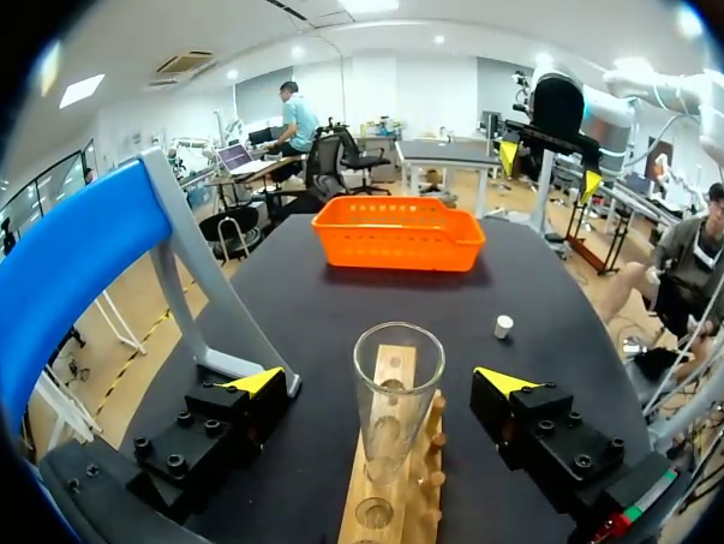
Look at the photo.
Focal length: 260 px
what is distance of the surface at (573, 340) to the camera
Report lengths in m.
The surface at (573, 340) sits about 0.268 metres away.
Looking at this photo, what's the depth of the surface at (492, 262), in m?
Around 0.447 metres.
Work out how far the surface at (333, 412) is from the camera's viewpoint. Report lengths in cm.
Its depth is about 23.8 centimetres.
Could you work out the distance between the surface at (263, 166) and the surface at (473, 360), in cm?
About 201.8 centimetres, straight-line.
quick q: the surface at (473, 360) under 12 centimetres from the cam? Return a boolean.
false
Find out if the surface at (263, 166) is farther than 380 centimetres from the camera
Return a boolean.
false
